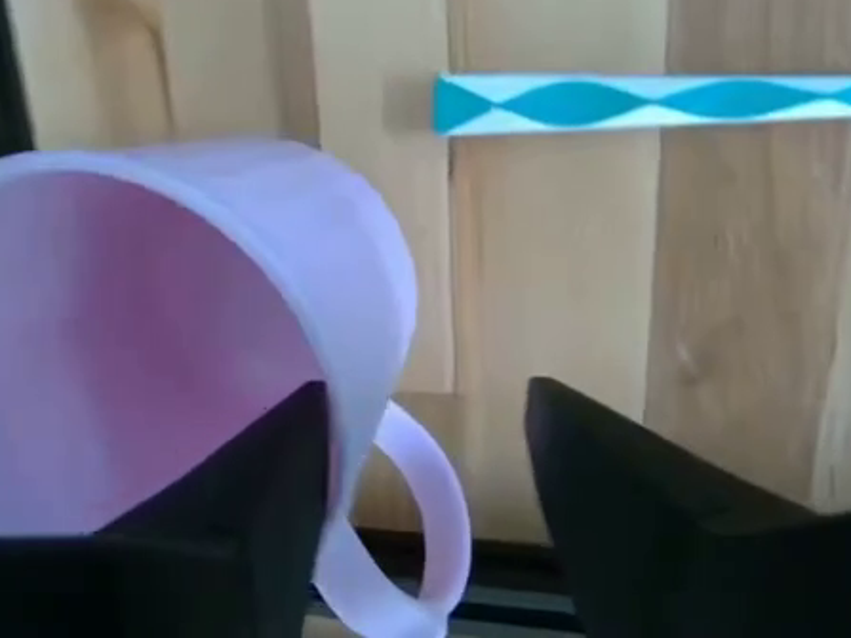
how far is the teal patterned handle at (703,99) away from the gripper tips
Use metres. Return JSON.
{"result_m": 0.100}
